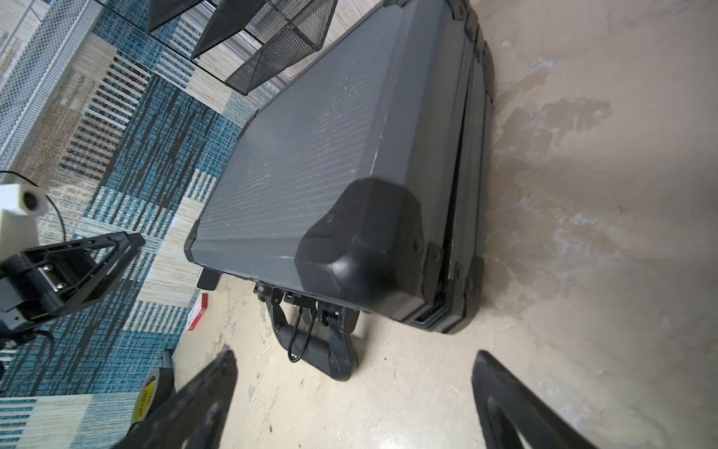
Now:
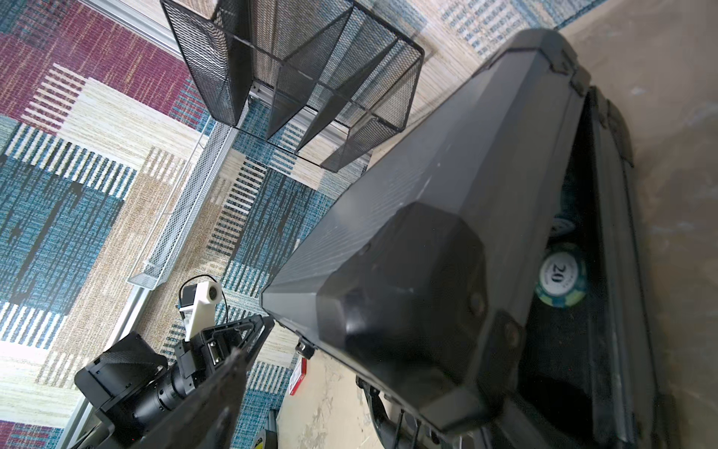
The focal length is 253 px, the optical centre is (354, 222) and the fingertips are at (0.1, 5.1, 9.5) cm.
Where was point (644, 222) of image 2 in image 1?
[491, 147]
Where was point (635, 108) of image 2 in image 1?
[502, 57]
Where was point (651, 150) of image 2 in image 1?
[505, 92]
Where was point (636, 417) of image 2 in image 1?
[457, 265]
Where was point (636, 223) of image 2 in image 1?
[486, 147]
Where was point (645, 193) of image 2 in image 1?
[495, 125]
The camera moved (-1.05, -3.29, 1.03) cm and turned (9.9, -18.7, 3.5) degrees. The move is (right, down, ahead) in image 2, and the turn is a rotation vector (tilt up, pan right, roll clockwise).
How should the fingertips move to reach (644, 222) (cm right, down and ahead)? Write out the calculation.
In image 1: (491, 147)
Lens distortion: small, but non-square pixels can throw off triangulation
Depth by eye ≈ 15.3 cm
Right of the camera ≈ 17.7 cm
Down from the camera ≈ 0.0 cm
From the fingertips = (right, down, depth) - fingertips = (17.7, 0.0, 15.3) - (0.1, 5.1, 9.5) = (17.6, -5.1, 5.8) cm
Between the fingers? no
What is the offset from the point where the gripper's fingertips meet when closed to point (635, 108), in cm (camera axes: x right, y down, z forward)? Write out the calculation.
In image 1: (502, 57)
Lens distortion: small, but non-square pixels can throw off triangulation
Depth by eye ≈ 18.0 cm
Right of the camera ≈ 20.1 cm
Down from the camera ≈ -7.6 cm
From the fingertips = (right, down, depth) - fingertips = (20.1, -7.6, 18.0) - (0.1, 5.1, 9.5) = (20.0, -12.7, 8.5) cm
Between the fingers? no
